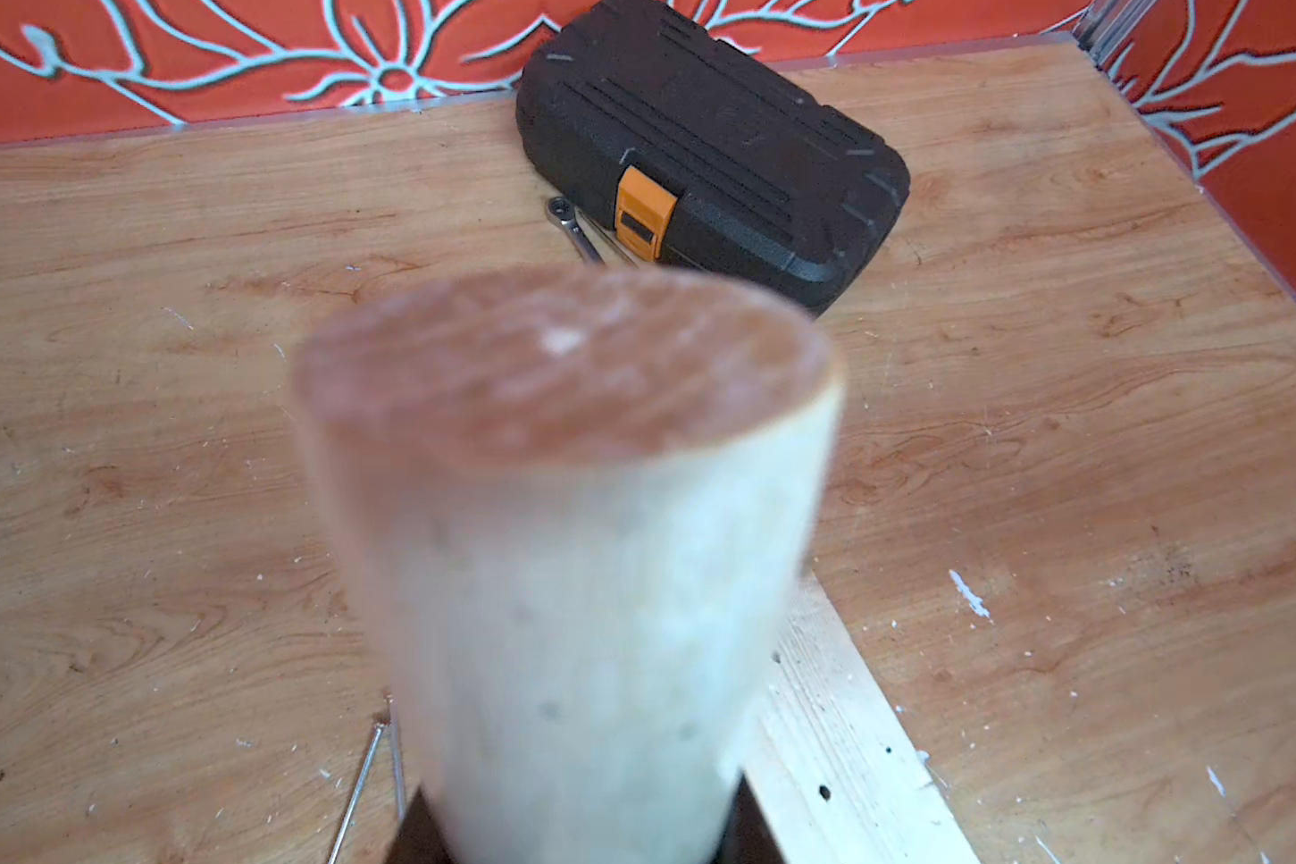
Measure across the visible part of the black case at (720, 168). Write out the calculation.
Real size ≈ 24.3 cm
Opposite edges: (534, 53), (869, 260)
Apparent size = √((869 − 534)² + (260 − 53)²) = 394 px
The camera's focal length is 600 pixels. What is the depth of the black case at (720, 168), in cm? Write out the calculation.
Distance = focal length × real size ÷ apparent size = 600 × 24.3 ÷ 394 = 37.0 cm
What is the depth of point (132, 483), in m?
0.32
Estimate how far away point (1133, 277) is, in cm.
45.4
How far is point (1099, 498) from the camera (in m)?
0.37
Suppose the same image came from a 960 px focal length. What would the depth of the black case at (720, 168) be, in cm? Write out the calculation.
Distance = focal length × real size ÷ apparent size = 960 × 24.3 ÷ 394 = 59.2 cm
